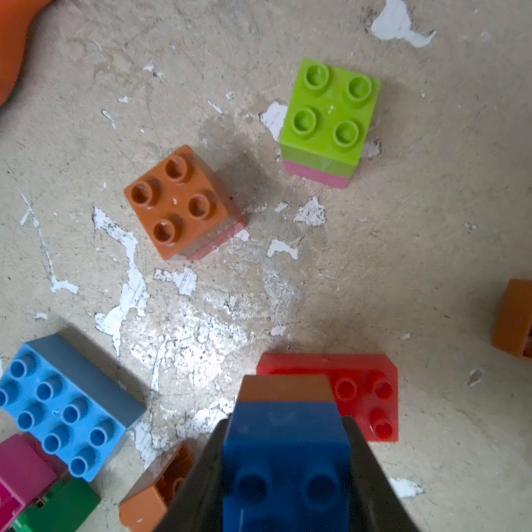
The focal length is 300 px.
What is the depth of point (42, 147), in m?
0.16
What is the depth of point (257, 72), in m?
0.15
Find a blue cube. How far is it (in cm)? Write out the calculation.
Location: (63, 401)
Edge pixels: (12, 361), (117, 449)
Apparent span = sqrt((117 - 12)**2 + (449 - 361)**2) = 137 px
True span ~ 6.3 cm
Distance = focal length * true span / apparent span = 300 * 6.3 / 137 = 13.8 cm
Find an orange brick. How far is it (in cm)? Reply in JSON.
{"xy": [181, 202], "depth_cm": 11.7}
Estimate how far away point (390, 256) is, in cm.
15.1
